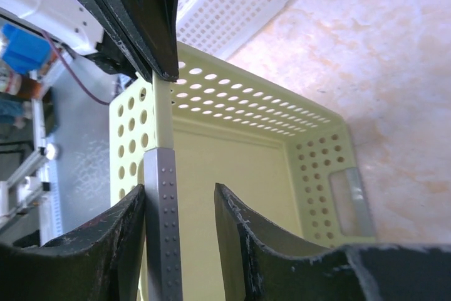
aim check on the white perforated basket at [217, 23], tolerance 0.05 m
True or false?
False.
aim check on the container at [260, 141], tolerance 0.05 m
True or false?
False.
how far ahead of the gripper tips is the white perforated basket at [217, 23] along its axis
0.358 m.
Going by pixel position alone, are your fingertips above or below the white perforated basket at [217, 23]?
Below.
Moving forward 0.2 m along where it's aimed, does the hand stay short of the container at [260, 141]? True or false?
False.
